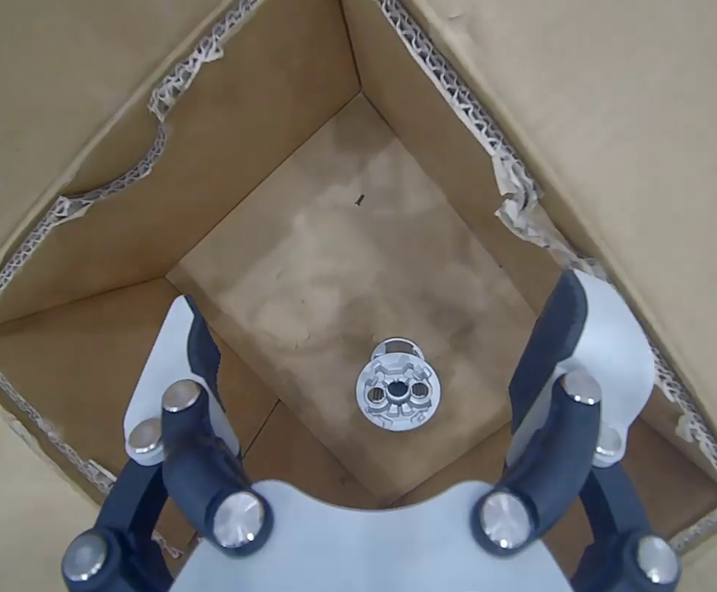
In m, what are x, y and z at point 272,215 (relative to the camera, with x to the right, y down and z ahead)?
(-0.069, -0.061, 0.285)

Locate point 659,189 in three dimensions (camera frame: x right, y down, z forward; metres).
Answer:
(0.103, -0.035, 0.107)

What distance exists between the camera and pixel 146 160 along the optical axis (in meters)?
0.160

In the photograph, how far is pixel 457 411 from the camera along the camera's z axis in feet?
1.018

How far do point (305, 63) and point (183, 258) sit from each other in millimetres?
192

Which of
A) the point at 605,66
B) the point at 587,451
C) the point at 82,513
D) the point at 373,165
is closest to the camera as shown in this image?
the point at 587,451

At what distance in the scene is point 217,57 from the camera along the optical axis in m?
0.130

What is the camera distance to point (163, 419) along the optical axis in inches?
3.40

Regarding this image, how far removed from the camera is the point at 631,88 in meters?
0.099

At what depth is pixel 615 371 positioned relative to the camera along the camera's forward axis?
0.243 feet

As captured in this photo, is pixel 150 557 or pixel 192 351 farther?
pixel 192 351

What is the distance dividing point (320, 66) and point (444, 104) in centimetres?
9.4

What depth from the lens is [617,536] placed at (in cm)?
6.9

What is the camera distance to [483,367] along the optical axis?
11.78 inches

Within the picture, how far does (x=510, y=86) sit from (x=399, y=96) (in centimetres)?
8.0

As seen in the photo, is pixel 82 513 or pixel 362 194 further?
pixel 362 194

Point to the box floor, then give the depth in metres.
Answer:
[341, 240], 0.285 metres
